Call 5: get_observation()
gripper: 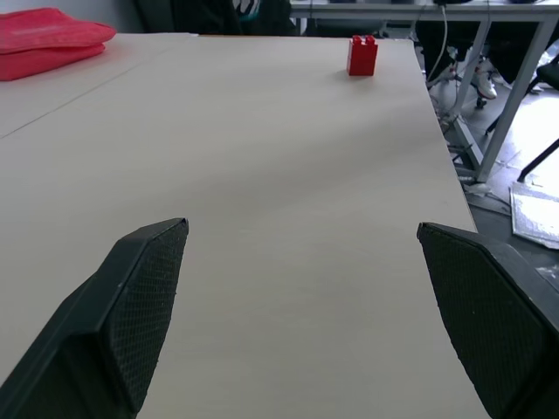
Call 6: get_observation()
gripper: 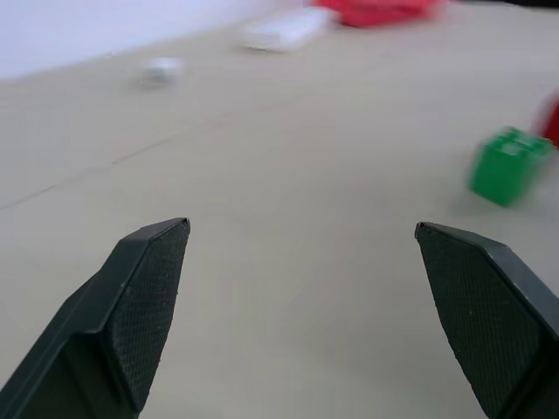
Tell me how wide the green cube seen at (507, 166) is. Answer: About 1.6in
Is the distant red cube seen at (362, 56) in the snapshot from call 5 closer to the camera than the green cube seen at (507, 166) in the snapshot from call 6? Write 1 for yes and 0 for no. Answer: 0
